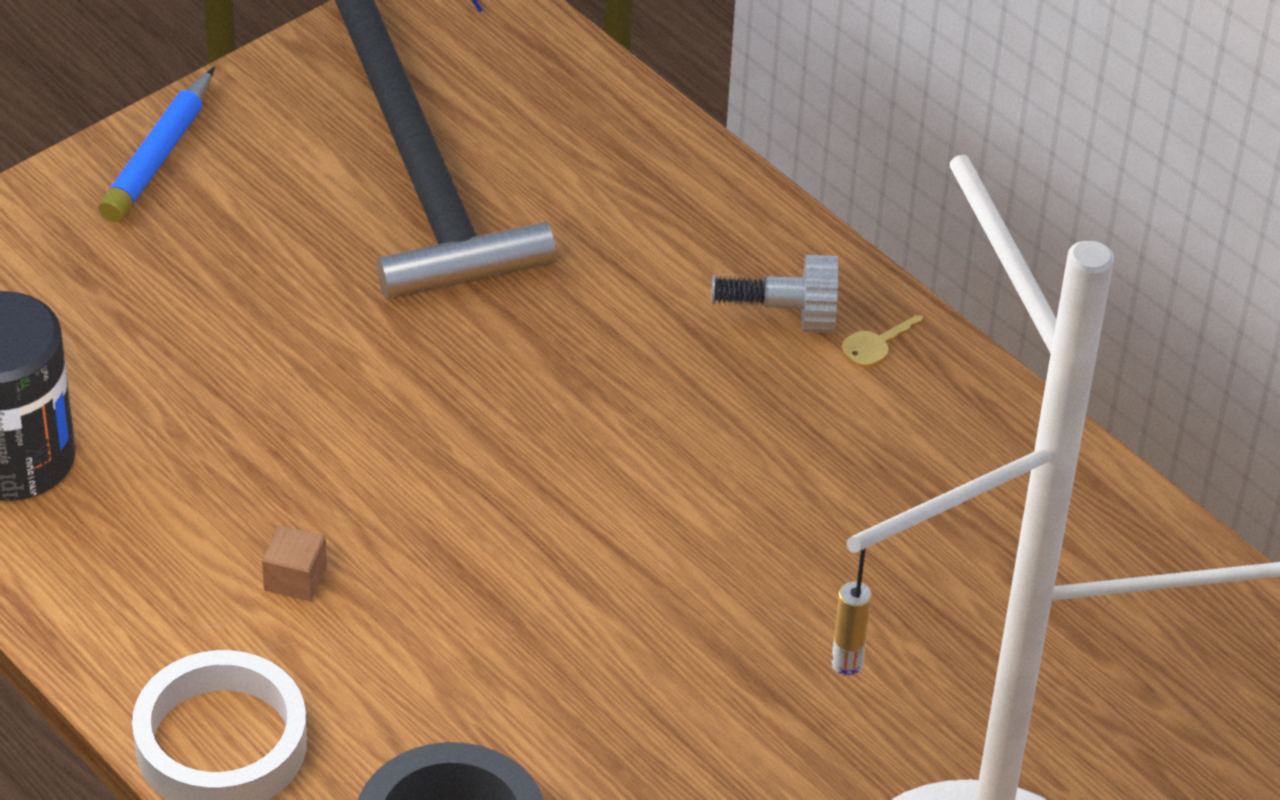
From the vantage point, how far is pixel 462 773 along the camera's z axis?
1981mm

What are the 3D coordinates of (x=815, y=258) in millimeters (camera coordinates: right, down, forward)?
(109, -88, 2251)

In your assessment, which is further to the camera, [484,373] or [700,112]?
[700,112]

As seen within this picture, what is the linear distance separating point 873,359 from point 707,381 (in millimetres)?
105

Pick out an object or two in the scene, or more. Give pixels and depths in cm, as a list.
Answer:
- hammer [432,181]: 231.5 cm
- marker [154,150]: 233.8 cm

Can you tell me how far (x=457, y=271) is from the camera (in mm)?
2271

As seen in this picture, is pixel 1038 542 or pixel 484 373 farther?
pixel 484 373

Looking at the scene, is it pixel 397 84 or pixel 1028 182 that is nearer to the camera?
pixel 397 84

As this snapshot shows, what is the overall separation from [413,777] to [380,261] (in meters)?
0.414

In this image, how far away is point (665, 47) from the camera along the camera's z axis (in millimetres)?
3779

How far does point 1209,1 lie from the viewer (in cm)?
238.8

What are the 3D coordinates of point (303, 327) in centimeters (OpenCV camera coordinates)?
(-20.9, -4.5, 225.9)

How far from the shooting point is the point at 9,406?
6.857 ft

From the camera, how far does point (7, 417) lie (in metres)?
2.096

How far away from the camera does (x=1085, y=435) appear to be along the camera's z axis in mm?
2219

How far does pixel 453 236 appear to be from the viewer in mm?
2283

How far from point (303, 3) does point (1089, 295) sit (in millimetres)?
2288

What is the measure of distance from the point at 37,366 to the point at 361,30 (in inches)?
16.99
